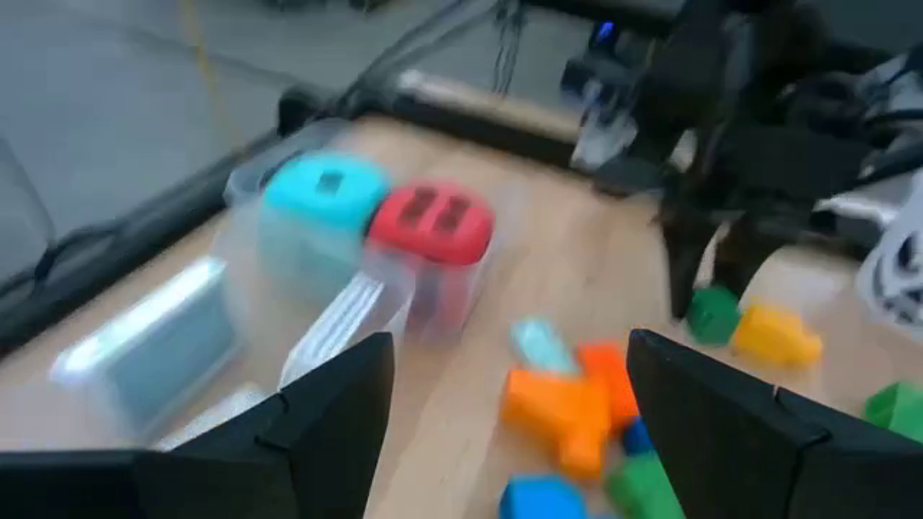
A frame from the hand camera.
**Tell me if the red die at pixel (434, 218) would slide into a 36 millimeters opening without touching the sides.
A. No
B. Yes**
A

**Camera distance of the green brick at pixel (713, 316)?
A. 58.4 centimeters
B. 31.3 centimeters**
B

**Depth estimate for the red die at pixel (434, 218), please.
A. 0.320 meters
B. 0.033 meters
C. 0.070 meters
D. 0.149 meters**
A

